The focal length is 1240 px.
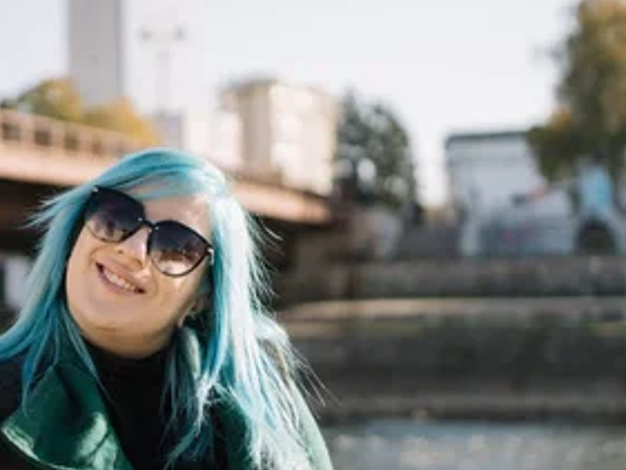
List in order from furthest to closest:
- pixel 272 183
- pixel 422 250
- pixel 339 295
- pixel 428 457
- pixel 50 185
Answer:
pixel 422 250 > pixel 339 295 > pixel 272 183 > pixel 50 185 > pixel 428 457

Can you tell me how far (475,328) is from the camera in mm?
31699

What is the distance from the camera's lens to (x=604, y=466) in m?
19.8

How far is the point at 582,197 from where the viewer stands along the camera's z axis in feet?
188

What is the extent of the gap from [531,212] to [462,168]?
18.5 m

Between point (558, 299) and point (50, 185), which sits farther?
point (558, 299)

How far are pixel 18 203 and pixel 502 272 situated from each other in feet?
79.7

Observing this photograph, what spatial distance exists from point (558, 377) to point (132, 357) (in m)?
26.7

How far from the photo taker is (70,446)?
2063 millimetres

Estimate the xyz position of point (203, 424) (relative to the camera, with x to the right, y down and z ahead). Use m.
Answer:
(-0.21, 0.36, 2.36)

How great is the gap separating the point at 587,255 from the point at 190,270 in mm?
46621

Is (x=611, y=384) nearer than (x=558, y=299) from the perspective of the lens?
Yes

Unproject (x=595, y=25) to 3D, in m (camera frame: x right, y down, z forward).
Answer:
(11.70, -8.69, 51.79)

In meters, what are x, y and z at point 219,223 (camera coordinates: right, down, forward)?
(-0.19, -0.02, 2.52)

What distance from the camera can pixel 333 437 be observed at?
78.2 feet

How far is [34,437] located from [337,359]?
27.7 metres

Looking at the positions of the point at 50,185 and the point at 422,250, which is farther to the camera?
the point at 422,250

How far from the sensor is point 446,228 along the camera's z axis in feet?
198

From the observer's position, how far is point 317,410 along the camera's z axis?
88.0 feet

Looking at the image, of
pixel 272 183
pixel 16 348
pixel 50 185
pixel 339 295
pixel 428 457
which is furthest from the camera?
pixel 339 295

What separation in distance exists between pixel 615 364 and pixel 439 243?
102 ft

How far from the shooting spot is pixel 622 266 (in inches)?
1835

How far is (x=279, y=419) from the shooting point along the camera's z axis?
2474mm
